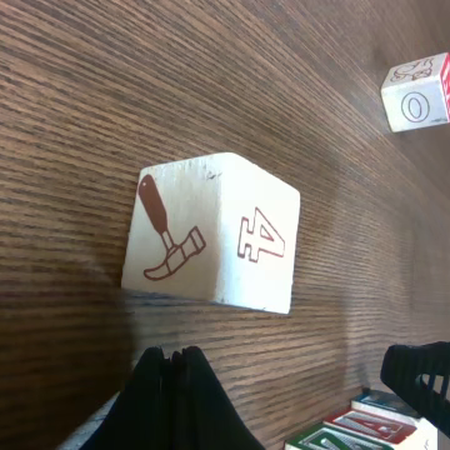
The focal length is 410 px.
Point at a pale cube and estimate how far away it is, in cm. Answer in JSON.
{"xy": [213, 236], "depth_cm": 7.9}
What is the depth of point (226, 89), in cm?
13.0
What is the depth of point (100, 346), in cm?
9.4
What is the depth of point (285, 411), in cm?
15.1
